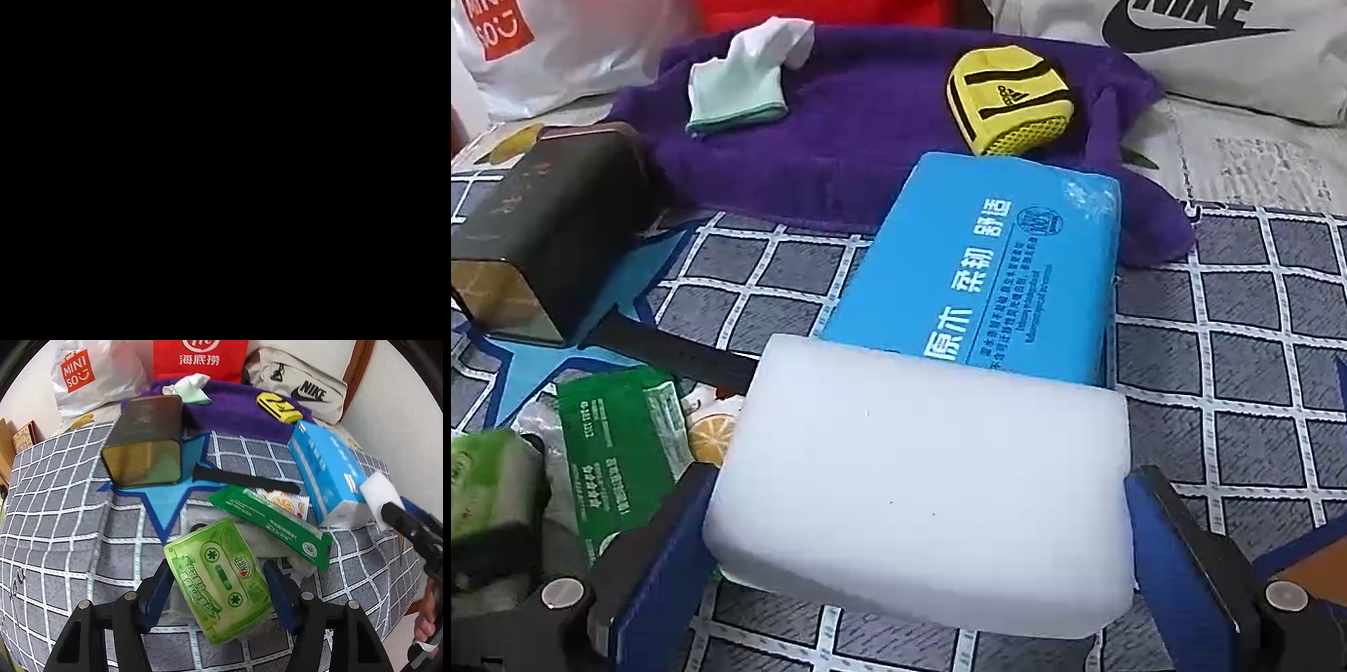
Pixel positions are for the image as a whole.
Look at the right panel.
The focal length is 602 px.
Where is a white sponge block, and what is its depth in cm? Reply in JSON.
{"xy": [932, 480], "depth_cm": 10.7}
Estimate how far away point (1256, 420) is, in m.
0.211
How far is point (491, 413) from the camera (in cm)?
23.9
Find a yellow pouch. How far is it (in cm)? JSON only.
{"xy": [1010, 99], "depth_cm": 35.6}
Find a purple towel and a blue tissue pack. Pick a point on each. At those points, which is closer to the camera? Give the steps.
Purple towel: pixel (874, 129), depth ~ 37.9 cm
Blue tissue pack: pixel (991, 255), depth ~ 20.0 cm
Depths: 20.0 < 37.9
Answer: blue tissue pack
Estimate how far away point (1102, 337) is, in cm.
18.3
